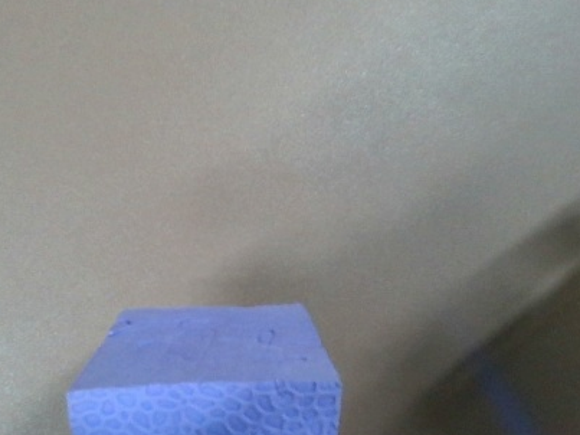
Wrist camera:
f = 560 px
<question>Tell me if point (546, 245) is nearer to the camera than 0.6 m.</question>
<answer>yes</answer>
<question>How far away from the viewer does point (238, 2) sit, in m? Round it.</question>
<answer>0.27</answer>
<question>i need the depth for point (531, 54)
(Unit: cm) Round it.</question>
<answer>29</answer>
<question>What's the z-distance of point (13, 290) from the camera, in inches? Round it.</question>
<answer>9</answer>
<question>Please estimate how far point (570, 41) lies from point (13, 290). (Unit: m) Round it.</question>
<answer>0.30</answer>
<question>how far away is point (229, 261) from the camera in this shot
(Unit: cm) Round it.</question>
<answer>26</answer>
